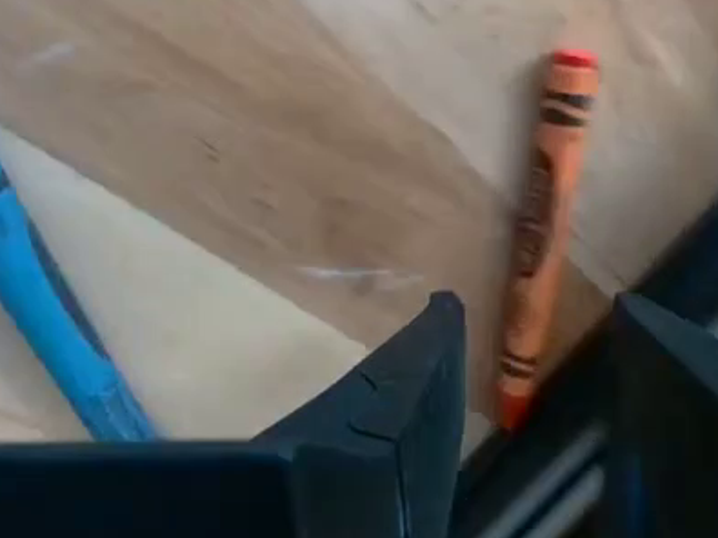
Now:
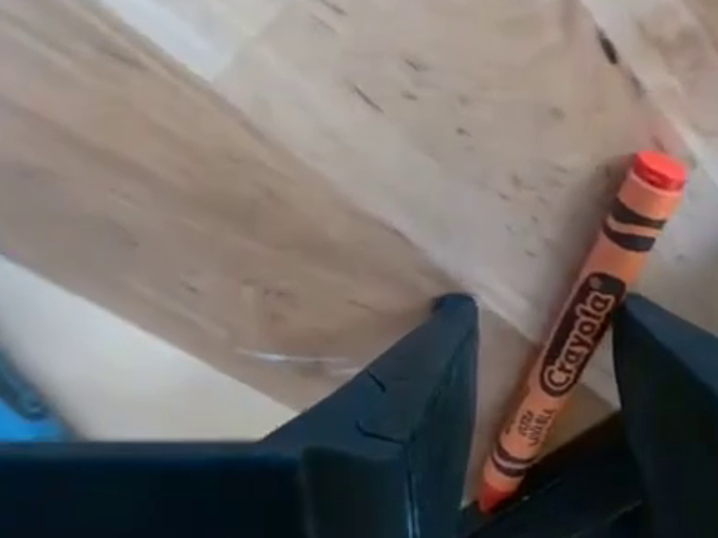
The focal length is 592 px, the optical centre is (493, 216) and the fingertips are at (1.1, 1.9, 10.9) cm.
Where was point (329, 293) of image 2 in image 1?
[385, 201]
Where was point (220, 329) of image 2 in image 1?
[282, 245]
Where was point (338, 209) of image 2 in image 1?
[396, 113]
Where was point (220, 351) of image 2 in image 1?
[280, 270]
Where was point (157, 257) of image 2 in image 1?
[234, 171]
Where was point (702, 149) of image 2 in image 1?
[660, 50]
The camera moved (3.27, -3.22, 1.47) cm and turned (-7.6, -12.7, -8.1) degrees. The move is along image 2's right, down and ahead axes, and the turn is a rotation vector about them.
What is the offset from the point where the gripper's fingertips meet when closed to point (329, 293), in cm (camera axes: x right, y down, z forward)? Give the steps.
In image 1: (385, 201)
Lens distortion: small
With the camera's turn undone = (385, 201) rotated by (7.6, 12.7, 8.1) degrees = (525, 117)
Parallax in x = 525 - 329 = 196 px
Pixels from centre = 525 - 493 = 32 px
Depth = (focal length * move right - pixels from centre * move ahead) / parallax = (592 * 3.27 - 32 * 1.47) / 196 = (1935.84 - 47.04) / 196 = 1888.8 / 196 = 9.6 cm
Right of the camera = (x - centre x) * depth / focal length = (329 - 493) * 9.6 / 592 = -2.7 cm
Down from the camera = (y - centre y) * depth / focal length = (293 - 216) * 9.6 / 592 = 1.2 cm
From the fingertips = (right, down, depth) - fingertips = (-2.7, 1.2, 9.6) - (1.1, 1.9, 10.9) = (-3.8, -0.7, -1.3) cm
Between the fingers? maybe
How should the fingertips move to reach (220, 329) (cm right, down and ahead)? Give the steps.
In image 1: (282, 245)
Lens distortion: small
With the camera's turn undone = (282, 245) rotated by (7.6, 12.7, 8.1) degrees = (424, 147)
Parallax in x = 424 - 220 = 204 px
Pixels from centre = 424 - 493 = -69 px
Depth = (focal length * move right - pixels from centre * move ahead) / parallax = (592 * 3.27 - (-69) * 1.47) / 204 = (1935.84 - (-101.43)) / 204 = 2037.27 / 204 = 10.0 cm
Right of the camera = (x - centre x) * depth / focal length = (220 - 493) * 10.0 / 592 = -4.6 cm
Down from the camera = (y - centre y) * depth / focal length = (329 - 216) * 10.0 / 592 = 1.9 cm
From the fingertips = (right, down, depth) - fingertips = (-4.6, 1.9, 10.0) - (1.1, 1.9, 10.9) = (-5.7, 0.0, -0.9) cm
Between the fingers? no
